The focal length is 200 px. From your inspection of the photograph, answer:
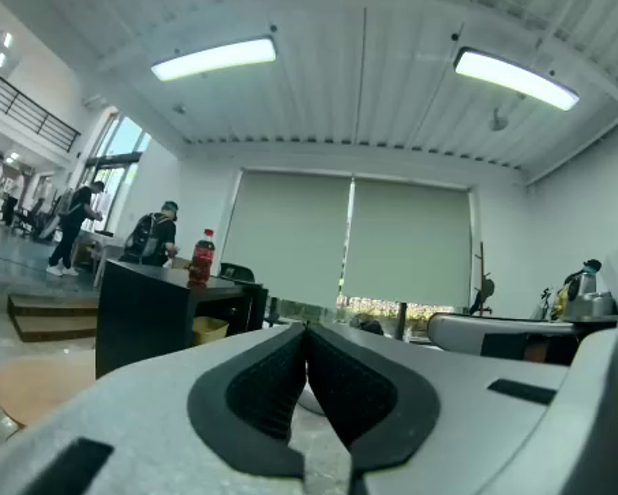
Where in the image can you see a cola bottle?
(201,258)

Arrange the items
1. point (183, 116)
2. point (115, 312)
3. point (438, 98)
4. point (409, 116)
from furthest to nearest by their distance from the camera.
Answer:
point (183, 116), point (409, 116), point (438, 98), point (115, 312)

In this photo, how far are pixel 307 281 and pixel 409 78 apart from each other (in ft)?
8.192

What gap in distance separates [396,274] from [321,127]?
209.1 cm

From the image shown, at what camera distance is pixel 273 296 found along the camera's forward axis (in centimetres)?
268.0

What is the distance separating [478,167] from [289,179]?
275.3 centimetres

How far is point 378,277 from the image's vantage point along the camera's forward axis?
258.1 centimetres

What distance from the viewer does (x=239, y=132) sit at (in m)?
2.558

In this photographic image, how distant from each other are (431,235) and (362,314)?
54.78 inches

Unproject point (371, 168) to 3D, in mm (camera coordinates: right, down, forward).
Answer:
(847, -1038, 2558)

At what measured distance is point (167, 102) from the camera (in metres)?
1.914

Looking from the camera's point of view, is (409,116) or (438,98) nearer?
(438,98)

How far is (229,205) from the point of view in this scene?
110.02 inches

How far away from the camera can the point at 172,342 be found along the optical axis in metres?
0.415

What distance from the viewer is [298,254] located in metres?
2.708

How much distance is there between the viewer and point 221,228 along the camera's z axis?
272.0 cm

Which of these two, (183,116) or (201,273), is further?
(183,116)

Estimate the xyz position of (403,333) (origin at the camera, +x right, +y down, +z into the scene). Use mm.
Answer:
(1176, 1097, 2438)
